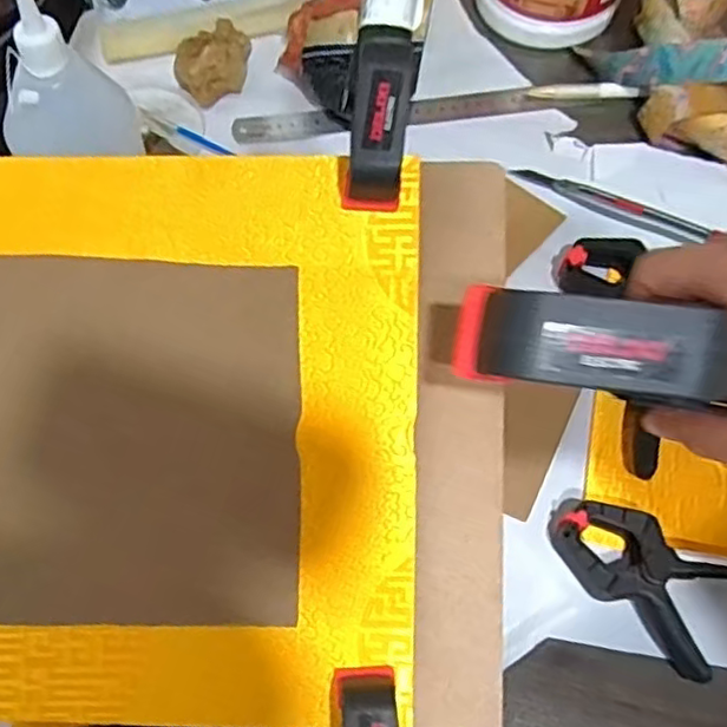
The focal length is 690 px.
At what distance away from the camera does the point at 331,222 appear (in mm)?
262

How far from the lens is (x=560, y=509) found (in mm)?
438

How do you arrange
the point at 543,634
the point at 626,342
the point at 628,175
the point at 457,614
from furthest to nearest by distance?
the point at 628,175 → the point at 543,634 → the point at 457,614 → the point at 626,342

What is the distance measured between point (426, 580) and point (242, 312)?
0.118 metres

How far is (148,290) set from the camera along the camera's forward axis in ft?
0.825

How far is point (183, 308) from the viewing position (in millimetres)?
252

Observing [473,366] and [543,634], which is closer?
[473,366]

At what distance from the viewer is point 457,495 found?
25.0cm

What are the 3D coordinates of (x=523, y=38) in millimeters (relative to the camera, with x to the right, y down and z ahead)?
(131, -271, 665)

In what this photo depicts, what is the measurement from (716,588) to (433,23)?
48.6 centimetres

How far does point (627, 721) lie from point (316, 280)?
12.11 inches

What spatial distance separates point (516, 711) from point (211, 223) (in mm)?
306

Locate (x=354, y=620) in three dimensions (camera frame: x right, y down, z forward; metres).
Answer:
(-0.003, 0.091, 0.234)

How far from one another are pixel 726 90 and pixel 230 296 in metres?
0.481

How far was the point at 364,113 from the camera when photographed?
0.818 feet

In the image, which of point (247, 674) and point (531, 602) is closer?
point (247, 674)

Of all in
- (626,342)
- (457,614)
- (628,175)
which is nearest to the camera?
(626,342)

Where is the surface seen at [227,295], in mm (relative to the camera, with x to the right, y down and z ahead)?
(-51, -24, 255)

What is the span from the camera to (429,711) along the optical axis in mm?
231

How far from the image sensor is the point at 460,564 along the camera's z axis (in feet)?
0.807

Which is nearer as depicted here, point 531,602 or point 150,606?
point 150,606

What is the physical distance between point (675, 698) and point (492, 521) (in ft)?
0.754

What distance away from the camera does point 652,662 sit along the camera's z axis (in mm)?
398
